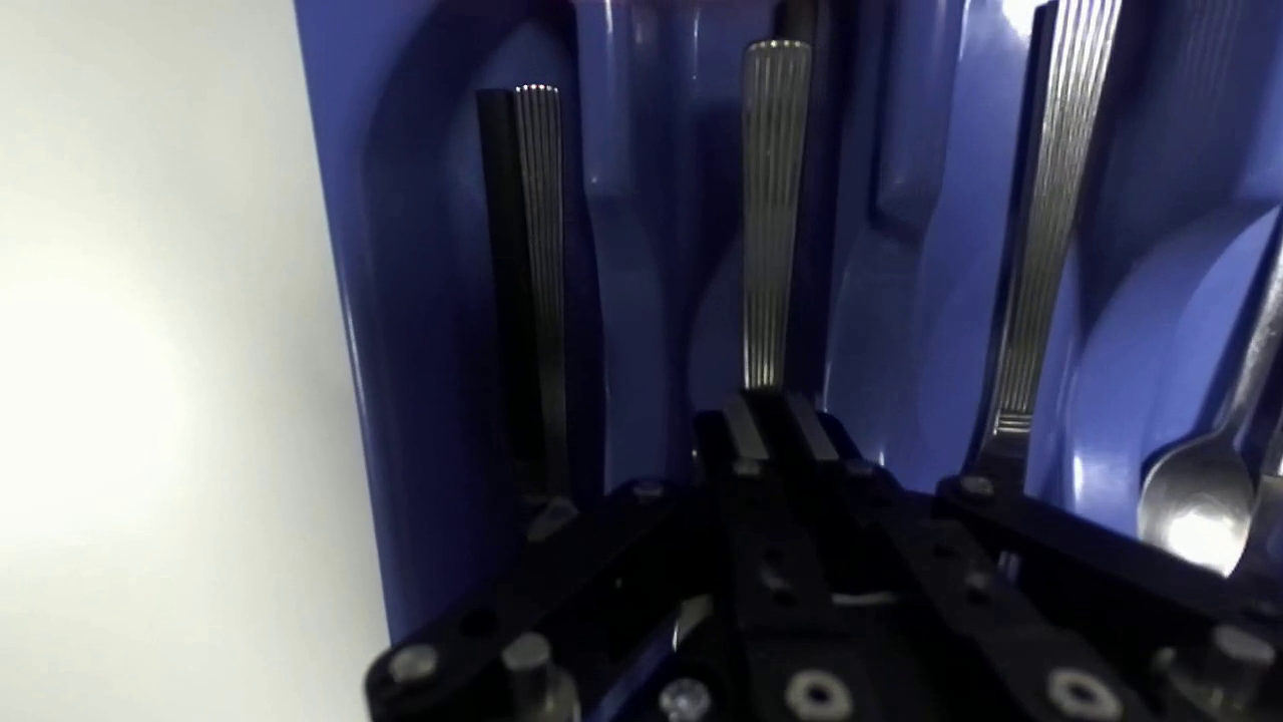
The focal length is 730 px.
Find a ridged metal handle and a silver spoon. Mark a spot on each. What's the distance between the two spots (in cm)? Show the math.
Ridged metal handle: pixel (777, 58), depth ≈ 15.3 cm
Silver spoon: pixel (1196, 492), depth ≈ 20.0 cm
Difference in the image plane ≈ 15.7 cm
Depth difference = 20.0 − 15.3 = 4.7 cm
Distance = √(difference in the image plane² + depth difference²) = √(15.7² + 4.7²) = 16.4 cm
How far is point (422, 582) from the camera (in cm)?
22.8
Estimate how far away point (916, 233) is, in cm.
17.8
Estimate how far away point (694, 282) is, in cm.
21.5
